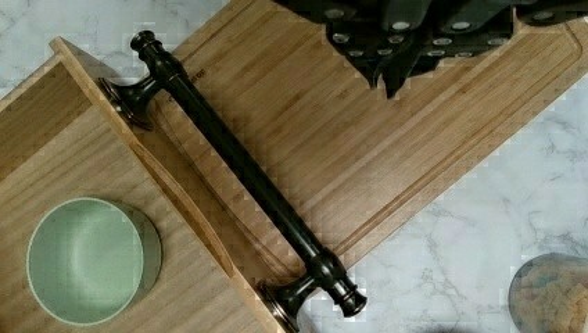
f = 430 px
range to the spot at pixel column 509, row 117 (meters):
0.432
camera range to the spot at pixel column 569, row 282 (meters):
0.339
distance the spot at pixel column 509, row 117 to the spot at pixel column 549, row 225 (meters):
0.116
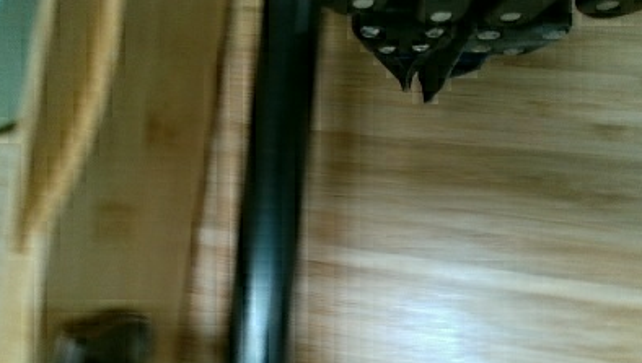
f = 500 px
range to the spot at pixel column 36, row 271 (meters):
0.132
camera range to the spot at pixel column 241, row 267 (meters):
0.154
distance the spot at pixel column 593, row 111 to the spot at pixel column 36, row 271 (meters):
0.213
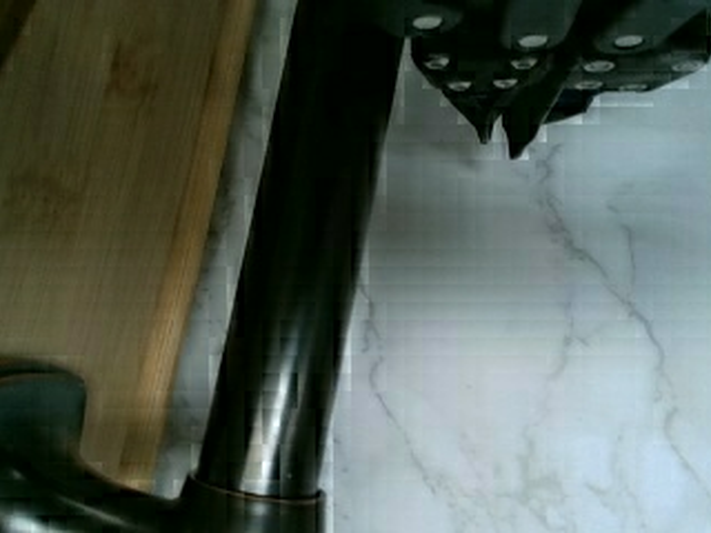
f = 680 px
range to the spot at pixel column 678, row 145 (meters):
0.197
camera range to the spot at pixel column 565, row 389 (meters):
0.190
distance the spot at pixel column 678, row 145 to the spot at pixel column 354, row 405 (meters):
0.120
